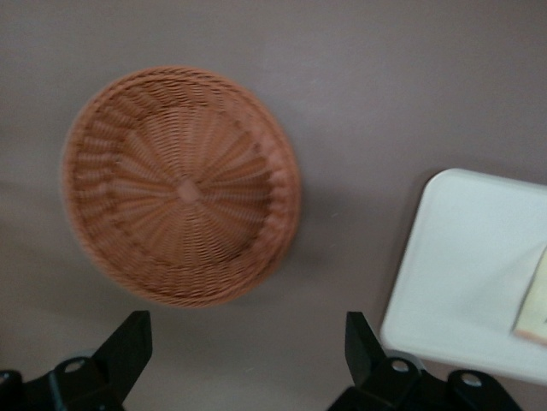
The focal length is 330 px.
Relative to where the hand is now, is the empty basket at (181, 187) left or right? Left.
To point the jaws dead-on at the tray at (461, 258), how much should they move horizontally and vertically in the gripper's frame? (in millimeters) 265 mm to the right and 59 mm down.
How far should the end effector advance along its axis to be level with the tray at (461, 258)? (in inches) ~10.8 in.
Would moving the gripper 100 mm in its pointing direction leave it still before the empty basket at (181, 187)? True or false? True.
